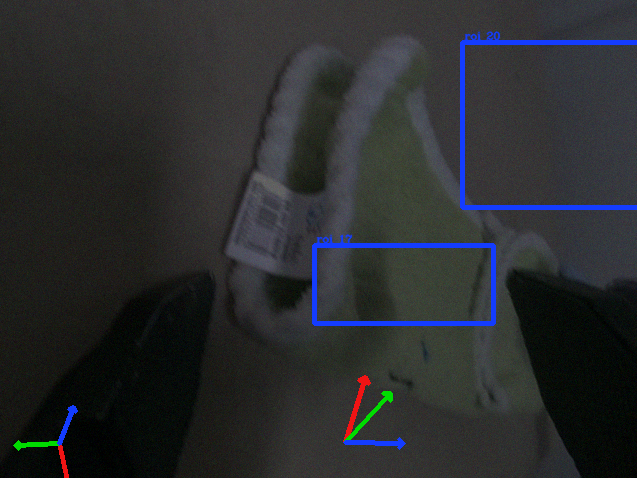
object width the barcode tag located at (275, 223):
2.2 cm.
